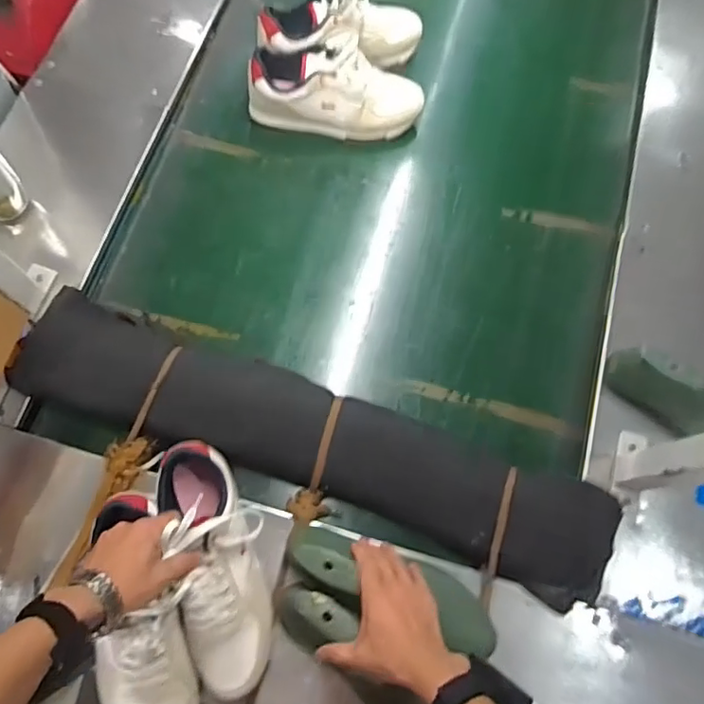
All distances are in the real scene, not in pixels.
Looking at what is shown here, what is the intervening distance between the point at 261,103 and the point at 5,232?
17.45 inches

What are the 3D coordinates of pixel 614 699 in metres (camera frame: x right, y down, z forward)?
(0.316, 0.419, 0.676)

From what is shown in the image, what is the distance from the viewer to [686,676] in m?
0.681

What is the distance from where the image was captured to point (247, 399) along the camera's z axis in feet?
2.724

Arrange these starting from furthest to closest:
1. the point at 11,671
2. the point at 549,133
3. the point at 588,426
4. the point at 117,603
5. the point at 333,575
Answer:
the point at 549,133 → the point at 588,426 → the point at 333,575 → the point at 117,603 → the point at 11,671

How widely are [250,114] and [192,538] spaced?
716 mm

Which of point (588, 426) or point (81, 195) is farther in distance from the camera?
point (81, 195)

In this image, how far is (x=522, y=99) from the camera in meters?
1.055

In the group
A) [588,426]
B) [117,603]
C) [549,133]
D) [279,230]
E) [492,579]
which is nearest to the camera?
[117,603]

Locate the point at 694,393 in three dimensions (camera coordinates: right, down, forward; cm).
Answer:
(43.9, 5.4, 73.6)

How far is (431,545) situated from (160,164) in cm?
73.1

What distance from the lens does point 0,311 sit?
2.063 feet

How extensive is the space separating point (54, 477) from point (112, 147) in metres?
0.673

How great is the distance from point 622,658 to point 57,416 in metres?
0.817

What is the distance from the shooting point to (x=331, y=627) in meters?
0.611

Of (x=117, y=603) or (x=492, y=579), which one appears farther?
(x=492, y=579)

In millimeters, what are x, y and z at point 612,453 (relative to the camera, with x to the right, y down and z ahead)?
(359, 140, 786)

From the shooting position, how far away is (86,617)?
1.610 feet

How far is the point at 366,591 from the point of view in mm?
605

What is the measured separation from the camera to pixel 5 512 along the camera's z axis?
772mm

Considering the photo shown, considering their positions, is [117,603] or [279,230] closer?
[117,603]

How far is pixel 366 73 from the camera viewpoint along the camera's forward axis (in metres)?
0.908

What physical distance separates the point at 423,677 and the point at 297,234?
26.26 inches
